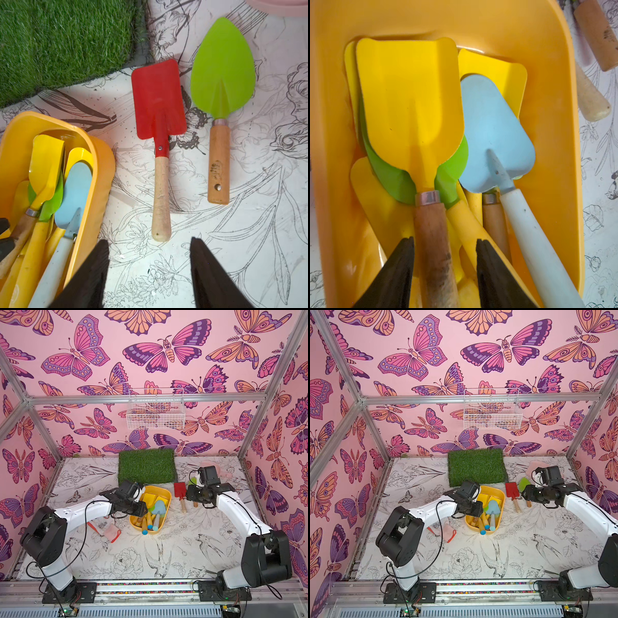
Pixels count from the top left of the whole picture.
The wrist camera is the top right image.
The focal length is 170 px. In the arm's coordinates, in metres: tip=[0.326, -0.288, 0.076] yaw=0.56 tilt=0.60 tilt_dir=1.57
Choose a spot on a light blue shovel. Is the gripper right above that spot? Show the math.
Light blue shovel: at (496, 134)
Spot straight below the gripper: (441, 242)
Gap right in the picture ≈ 0.056 m
Gap up in the picture ≈ 0.065 m
Picture right, in the arm's axes = (cos(yaw), sin(yaw)) = (cos(0.56), sin(0.56)) = (0.847, 0.531)
Picture up, in the arm's axes = (-sin(yaw), cos(yaw)) = (-0.531, 0.847)
Move = gap right × picture right + gap up × picture up = 0.056 × (0.847, 0.531) + 0.065 × (-0.531, 0.847) = (0.013, 0.085) m
Target = tip + move = (0.326, -0.288) + (0.013, 0.085) = (0.339, -0.203) m
Distance to move = √(0.013² + 0.085²) = 0.086 m
Lined up (within 0.02 m)? 0.086 ≥ 0.02, so no
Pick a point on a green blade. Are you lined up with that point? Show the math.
Green blade: at (394, 176)
Spot straight below the gripper: (441, 242)
Gap right in the picture ≈ -0.026 m
Gap up in the picture ≈ 0.035 m
Picture right, in the arm's axes = (cos(yaw), sin(yaw)) = (cos(0.56), sin(0.56)) = (0.847, 0.531)
Picture up, in the arm's axes = (-sin(yaw), cos(yaw)) = (-0.531, 0.847)
Move = gap right × picture right + gap up × picture up = -0.026 × (0.847, 0.531) + 0.035 × (-0.531, 0.847) = (-0.041, 0.016) m
Target = tip + move = (0.326, -0.288) + (-0.041, 0.016) = (0.285, -0.272) m
Distance to move = √((-0.041)² + 0.016²) = 0.044 m
Lined up (within 0.02 m)? 0.044 ≥ 0.02, so no
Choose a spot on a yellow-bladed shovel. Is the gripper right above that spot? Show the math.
Yellow-bladed shovel: at (411, 107)
Spot straight below the gripper: (441, 242)
Gap right in the picture ≈ -0.015 m
Gap up in the picture ≈ 0.081 m
Picture right, in the arm's axes = (cos(yaw), sin(yaw)) = (cos(0.56), sin(0.56)) = (0.847, 0.531)
Picture up, in the arm's axes = (-sin(yaw), cos(yaw)) = (-0.531, 0.847)
Move = gap right × picture right + gap up × picture up = -0.015 × (0.847, 0.531) + 0.081 × (-0.531, 0.847) = (-0.056, 0.061) m
Target = tip + move = (0.326, -0.288) + (-0.056, 0.061) = (0.270, -0.227) m
Distance to move = √((-0.056)² + 0.061²) = 0.083 m
Lined up (within 0.02 m)? 0.083 ≥ 0.02, so no
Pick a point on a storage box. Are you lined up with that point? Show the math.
Storage box: at (327, 134)
Spot straight below the gripper: (441, 242)
Gap right in the picture ≈ -0.058 m
Gap up in the picture ≈ 0.058 m
Picture right, in the arm's axes = (cos(yaw), sin(yaw)) = (cos(0.56), sin(0.56)) = (0.847, 0.531)
Picture up, in the arm's axes = (-sin(yaw), cos(yaw)) = (-0.531, 0.847)
Move = gap right × picture right + gap up × picture up = -0.058 × (0.847, 0.531) + 0.058 × (-0.531, 0.847) = (-0.080, 0.018) m
Target = tip + move = (0.326, -0.288) + (-0.080, 0.018) = (0.246, -0.270) m
Distance to move = √((-0.080)² + 0.018²) = 0.082 m
Lined up (within 0.02 m)? 0.082 ≥ 0.02, so no
